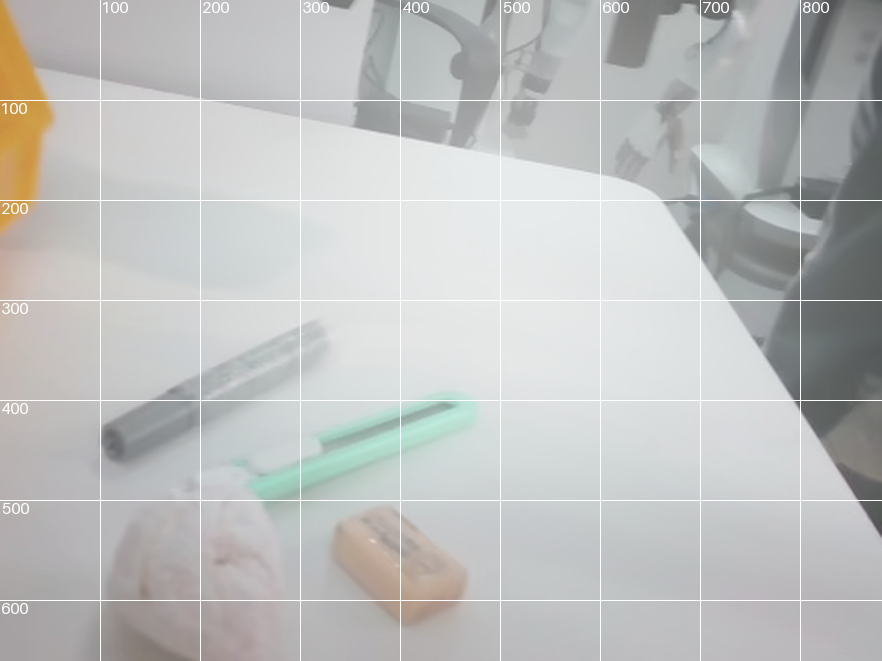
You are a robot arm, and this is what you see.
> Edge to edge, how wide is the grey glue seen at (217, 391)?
0.6 inches
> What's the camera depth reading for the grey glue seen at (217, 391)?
14.6 inches
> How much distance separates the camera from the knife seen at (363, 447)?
14.1 inches
